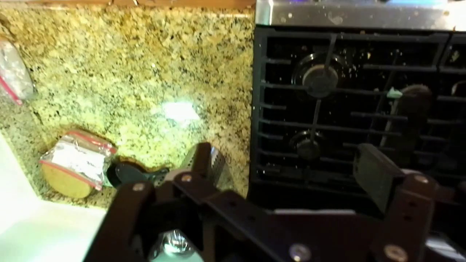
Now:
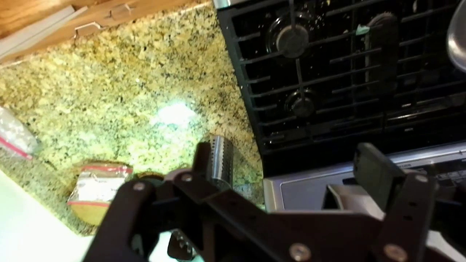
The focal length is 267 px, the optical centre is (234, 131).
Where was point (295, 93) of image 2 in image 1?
[304, 132]
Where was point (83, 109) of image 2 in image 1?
[90, 74]
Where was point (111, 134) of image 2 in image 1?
[109, 108]
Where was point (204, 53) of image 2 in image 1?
[229, 62]
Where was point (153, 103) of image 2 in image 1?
[161, 93]
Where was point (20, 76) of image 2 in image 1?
[41, 21]
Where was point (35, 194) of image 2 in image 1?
[11, 141]
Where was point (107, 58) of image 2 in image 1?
[132, 33]
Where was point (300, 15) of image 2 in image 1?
[335, 58]
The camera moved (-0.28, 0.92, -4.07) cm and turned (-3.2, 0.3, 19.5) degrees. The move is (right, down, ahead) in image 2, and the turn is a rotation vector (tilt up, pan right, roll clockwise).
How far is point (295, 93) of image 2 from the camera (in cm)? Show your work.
In image 1: (304, 132)
Lens distortion: small
Without the rotation = (304, 132) rotated by (3.2, -0.3, -19.5) degrees = (297, 94)
Shift in x = 297 - 295 = 2 px, too small to triangulate
Estimated depth ≈ 75.4 cm
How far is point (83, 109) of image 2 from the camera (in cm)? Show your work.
In image 1: (90, 74)
Lens distortion: small
Without the rotation = (90, 74) rotated by (3.2, -0.3, -19.5) degrees = (74, 111)
Shift in x = 74 - 83 = -9 px, too small to triangulate
Estimated depth ≈ 76.4 cm
